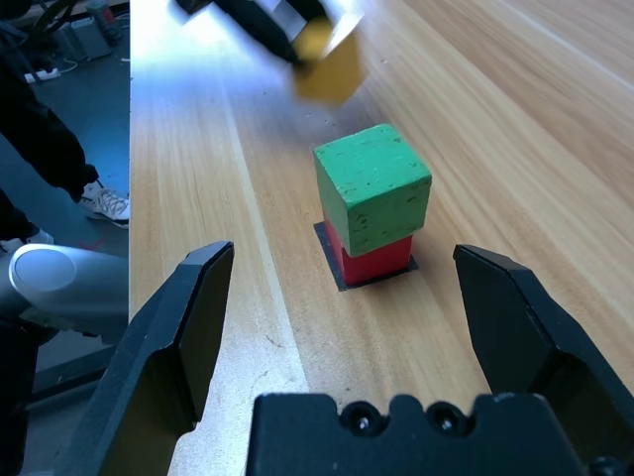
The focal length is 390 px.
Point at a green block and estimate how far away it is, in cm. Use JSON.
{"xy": [372, 178], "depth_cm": 16.9}
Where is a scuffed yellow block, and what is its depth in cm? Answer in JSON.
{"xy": [331, 79], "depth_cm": 36.8}
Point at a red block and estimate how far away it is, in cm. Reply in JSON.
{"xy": [390, 258], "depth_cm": 21.9}
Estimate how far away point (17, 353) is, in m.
0.370
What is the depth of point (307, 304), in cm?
22.7
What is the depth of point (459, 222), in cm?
24.7
